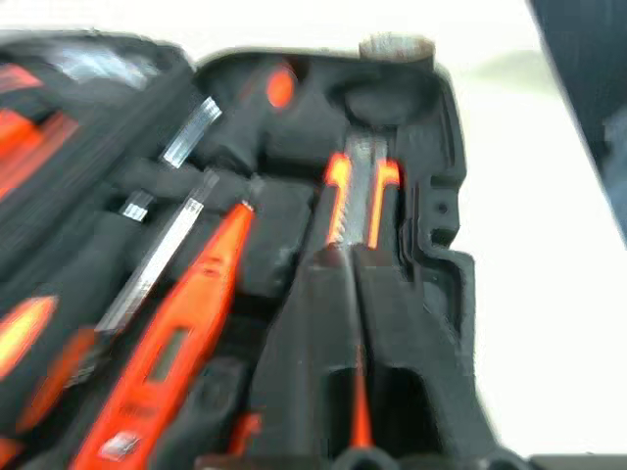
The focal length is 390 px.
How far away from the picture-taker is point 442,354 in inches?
2.37

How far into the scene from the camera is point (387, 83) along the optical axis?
213mm

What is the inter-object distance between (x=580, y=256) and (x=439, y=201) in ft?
0.210

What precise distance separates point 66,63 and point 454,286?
245 mm

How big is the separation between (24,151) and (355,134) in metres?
0.147

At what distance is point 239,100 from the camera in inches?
7.97

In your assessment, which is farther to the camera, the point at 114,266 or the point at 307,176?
the point at 307,176

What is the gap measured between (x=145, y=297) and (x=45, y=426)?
0.041m

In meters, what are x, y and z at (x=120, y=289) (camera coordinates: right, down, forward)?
(-0.062, 0.017, 0.123)

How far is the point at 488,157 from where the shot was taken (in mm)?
194

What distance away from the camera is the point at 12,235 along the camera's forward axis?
123mm

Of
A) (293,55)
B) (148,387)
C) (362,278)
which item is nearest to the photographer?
(362,278)

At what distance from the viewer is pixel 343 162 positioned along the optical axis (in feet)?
0.513

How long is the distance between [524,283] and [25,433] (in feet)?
0.521

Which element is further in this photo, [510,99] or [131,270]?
[510,99]

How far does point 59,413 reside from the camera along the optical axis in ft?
0.335

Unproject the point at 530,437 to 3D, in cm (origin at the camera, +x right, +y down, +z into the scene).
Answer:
(5.9, 5.5, 10.4)

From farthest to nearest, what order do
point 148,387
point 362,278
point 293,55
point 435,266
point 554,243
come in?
point 293,55 > point 554,243 > point 435,266 > point 148,387 > point 362,278

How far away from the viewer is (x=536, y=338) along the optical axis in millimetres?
124

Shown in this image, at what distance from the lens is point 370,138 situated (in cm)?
17.8

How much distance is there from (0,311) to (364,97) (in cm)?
18.1

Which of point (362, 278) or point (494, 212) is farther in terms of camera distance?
point (494, 212)

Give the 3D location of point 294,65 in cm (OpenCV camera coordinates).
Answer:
(-1.1, -10.0, 22.4)
